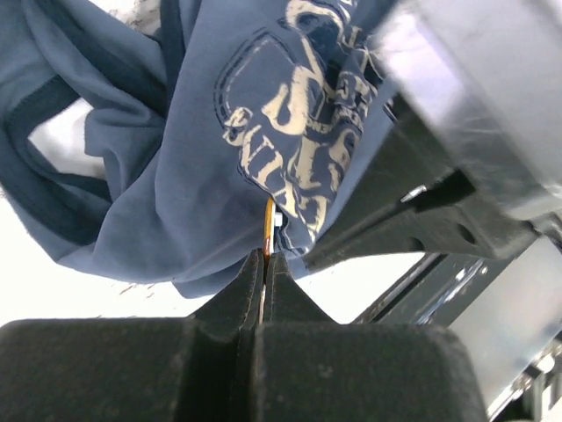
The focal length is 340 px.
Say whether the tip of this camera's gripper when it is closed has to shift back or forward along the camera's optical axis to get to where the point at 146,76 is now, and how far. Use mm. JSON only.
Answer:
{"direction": "forward", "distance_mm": 32}

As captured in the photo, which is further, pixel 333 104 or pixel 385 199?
pixel 333 104

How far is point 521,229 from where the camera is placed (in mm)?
97

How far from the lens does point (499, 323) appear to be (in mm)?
576

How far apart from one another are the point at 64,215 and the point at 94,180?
0.026 metres

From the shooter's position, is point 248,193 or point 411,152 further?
point 248,193

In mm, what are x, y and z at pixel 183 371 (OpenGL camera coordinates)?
(-10, -16, -35)

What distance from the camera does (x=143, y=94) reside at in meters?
0.184

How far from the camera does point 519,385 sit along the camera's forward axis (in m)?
0.754

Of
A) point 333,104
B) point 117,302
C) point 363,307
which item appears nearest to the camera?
point 333,104

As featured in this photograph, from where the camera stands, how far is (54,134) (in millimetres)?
184

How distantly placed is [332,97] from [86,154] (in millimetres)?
141

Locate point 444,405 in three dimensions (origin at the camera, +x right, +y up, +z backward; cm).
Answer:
(1.4, -1.6, -2.9)

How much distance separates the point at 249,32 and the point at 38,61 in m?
0.106

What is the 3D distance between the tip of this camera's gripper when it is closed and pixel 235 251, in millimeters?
26

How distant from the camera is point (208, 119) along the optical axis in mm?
157

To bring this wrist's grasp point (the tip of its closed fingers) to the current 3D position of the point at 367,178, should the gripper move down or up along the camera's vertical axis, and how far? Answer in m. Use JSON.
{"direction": "up", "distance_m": 0.033}

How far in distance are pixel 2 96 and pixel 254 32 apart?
0.127m

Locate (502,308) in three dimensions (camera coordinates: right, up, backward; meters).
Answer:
(0.360, -0.153, -0.559)

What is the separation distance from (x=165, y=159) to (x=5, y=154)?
9.2 cm

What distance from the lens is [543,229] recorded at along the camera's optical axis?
3.74 inches

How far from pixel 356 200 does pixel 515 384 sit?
0.852 metres

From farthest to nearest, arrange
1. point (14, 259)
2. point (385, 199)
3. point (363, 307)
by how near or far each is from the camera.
point (363, 307) > point (14, 259) > point (385, 199)

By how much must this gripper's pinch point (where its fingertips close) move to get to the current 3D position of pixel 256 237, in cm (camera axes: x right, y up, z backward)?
(-0.6, 0.8, -1.7)

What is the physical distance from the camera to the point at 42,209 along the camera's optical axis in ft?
0.609

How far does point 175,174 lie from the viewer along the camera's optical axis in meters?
0.155
